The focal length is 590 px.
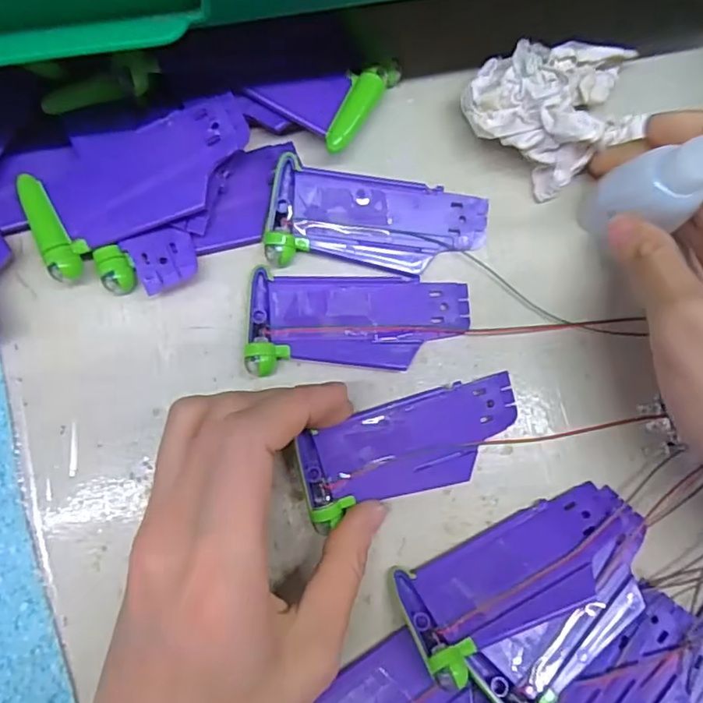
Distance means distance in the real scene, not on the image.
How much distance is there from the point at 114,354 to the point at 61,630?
0.103 m

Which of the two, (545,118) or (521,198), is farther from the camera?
(521,198)

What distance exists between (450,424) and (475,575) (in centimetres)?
5.8

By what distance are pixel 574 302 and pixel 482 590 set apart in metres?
0.124

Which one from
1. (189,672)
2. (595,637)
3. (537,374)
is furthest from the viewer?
(537,374)

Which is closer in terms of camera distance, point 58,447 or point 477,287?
point 58,447

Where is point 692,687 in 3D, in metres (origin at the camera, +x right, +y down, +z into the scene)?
(0.127, 0.125, 0.218)

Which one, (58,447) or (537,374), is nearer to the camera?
(58,447)

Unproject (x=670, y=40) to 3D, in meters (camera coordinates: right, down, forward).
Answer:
(0.160, -0.156, 0.295)

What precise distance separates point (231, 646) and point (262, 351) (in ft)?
0.342

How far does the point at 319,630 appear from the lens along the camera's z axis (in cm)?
19.1

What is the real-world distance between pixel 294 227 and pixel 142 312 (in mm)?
69

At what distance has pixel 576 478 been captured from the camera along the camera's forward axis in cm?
24.0

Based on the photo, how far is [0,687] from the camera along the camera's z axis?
0.683 ft

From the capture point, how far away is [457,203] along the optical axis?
0.250m

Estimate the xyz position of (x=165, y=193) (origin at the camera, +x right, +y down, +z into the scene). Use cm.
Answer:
(-7.1, -6.0, 22.5)

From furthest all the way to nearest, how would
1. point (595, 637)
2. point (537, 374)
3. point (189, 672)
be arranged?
point (537, 374)
point (595, 637)
point (189, 672)

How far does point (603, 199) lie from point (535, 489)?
4.75 inches

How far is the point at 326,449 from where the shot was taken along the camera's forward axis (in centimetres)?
22.4

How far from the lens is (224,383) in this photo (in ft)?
0.772

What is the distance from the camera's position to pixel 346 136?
0.240m

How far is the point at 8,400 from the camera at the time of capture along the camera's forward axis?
0.225 meters

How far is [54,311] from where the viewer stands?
23.2 cm
